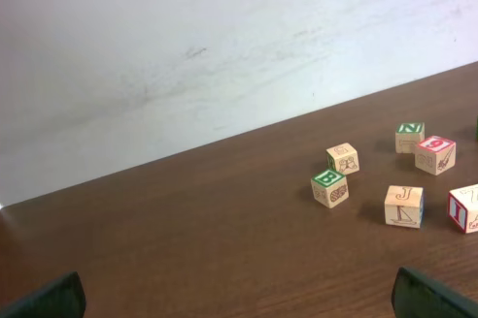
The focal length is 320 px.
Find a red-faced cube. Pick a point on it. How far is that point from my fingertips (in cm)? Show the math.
Where the fingertips would meet: pixel (237, 286), depth: about 9.5 cm
Red-faced cube: pixel (435, 149), depth: about 35.0 cm
Forward = object depth - fingertip depth = 35.0 - 9.5 = 25.5 cm
Right of the fingertips: about 21.8 cm
Down from the fingertips: about -6.2 cm
Distance = sqrt(forward^2 + right^2 + down^2) = sqrt(25.5^2 + 21.8^2 + (-6.2)^2) = 34.1 cm
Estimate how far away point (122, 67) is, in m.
0.555
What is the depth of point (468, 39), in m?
0.567
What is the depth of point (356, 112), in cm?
55.8
